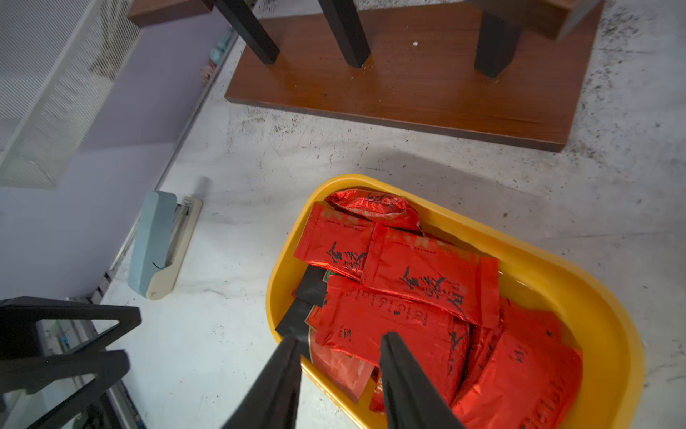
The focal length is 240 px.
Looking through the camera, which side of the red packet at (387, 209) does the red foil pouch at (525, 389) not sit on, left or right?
Left
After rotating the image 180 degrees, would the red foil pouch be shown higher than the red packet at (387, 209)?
Yes
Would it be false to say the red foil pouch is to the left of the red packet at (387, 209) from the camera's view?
Yes
